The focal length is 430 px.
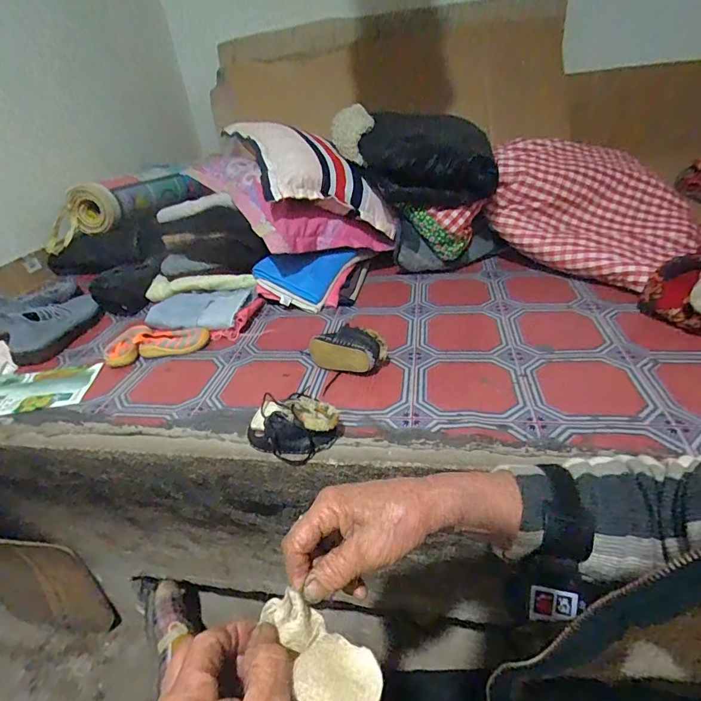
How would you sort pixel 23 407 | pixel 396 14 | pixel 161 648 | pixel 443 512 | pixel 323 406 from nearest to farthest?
pixel 443 512 → pixel 323 406 → pixel 23 407 → pixel 161 648 → pixel 396 14

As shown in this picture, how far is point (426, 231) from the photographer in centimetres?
95.4

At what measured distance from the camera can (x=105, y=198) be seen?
1.192m

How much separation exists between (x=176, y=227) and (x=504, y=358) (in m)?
0.819

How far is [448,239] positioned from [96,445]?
777 mm

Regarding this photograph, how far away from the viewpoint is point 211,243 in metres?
1.009

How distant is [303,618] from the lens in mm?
293

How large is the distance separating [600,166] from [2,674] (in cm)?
175.2

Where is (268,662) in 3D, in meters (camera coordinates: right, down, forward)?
(-0.047, 0.179, 0.246)

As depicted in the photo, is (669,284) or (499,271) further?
(499,271)

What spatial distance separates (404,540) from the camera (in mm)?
295

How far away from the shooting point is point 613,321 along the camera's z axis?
0.786 metres

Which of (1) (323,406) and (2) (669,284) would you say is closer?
(1) (323,406)

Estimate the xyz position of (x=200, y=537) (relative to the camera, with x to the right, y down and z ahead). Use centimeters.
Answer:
(-25.8, 32.3, 74.0)

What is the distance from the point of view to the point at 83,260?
4.182 feet

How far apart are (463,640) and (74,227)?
1.444 m

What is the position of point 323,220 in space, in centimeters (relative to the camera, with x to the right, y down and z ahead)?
(-5.9, -28.2, 92.5)

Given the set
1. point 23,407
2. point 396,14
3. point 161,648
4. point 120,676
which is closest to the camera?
point 23,407

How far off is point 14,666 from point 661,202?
1.807 meters

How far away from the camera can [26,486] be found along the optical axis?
72.5 centimetres

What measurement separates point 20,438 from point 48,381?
14.8cm

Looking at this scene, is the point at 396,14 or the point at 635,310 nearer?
the point at 635,310

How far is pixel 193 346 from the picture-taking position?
0.841 metres
